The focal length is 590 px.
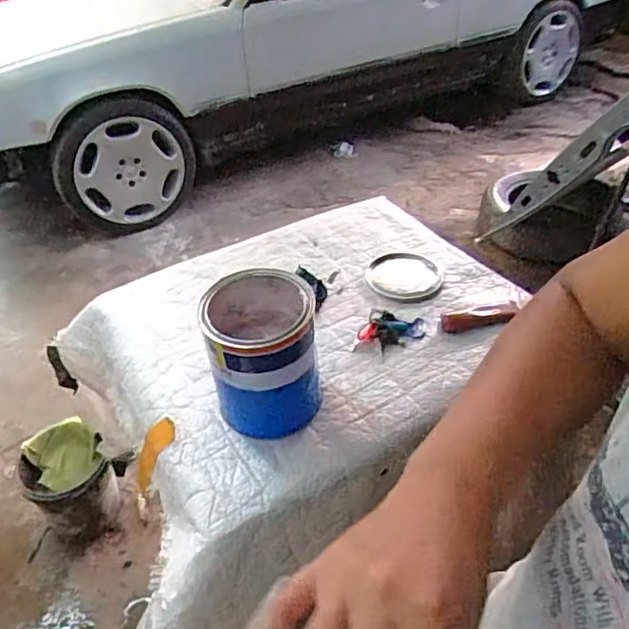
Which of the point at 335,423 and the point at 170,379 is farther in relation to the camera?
the point at 170,379

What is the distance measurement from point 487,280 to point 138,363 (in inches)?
27.66

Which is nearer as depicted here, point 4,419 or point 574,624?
point 574,624

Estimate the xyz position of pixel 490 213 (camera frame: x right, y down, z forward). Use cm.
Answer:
(73.8, -42.4, 250.1)

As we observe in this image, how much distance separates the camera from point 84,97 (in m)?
2.483

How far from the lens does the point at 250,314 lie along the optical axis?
0.926 metres

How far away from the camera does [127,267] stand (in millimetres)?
2686

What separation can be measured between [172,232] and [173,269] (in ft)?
5.552

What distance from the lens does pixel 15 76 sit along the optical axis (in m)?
2.401

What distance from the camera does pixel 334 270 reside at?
48.22 inches

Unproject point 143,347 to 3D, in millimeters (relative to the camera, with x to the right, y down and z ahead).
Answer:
(-312, 60, 1076)

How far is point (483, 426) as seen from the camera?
405 millimetres

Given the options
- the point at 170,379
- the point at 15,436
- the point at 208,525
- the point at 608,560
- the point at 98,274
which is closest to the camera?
the point at 608,560

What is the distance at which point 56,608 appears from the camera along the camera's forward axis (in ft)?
4.739

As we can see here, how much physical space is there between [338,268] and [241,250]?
224mm

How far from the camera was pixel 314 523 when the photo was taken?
2.817ft

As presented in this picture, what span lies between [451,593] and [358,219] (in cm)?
112.8

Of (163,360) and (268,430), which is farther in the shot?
(163,360)

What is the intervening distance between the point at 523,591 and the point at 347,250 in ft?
3.101

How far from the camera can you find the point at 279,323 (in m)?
0.945

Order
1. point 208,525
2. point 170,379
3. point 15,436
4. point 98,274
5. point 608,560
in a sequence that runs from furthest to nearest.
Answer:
point 98,274
point 15,436
point 170,379
point 208,525
point 608,560

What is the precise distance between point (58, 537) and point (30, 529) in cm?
14.2

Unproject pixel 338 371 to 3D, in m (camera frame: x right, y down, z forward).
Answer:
(0.040, 0.096, 1.006)
